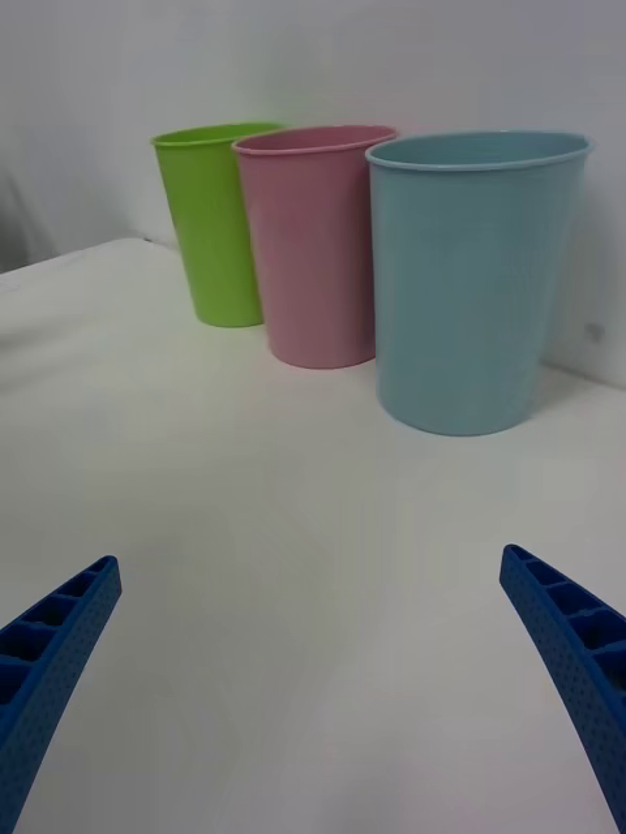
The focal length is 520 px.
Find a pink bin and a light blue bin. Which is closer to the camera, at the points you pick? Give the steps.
Pink bin: at (307, 206), depth ≈ 47.5 cm
Light blue bin: at (466, 256), depth ≈ 36.5 cm
Comparison: 36.5 < 47.5
Closer: light blue bin
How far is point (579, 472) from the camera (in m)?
0.407
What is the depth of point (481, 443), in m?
0.448
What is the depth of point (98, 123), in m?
0.957
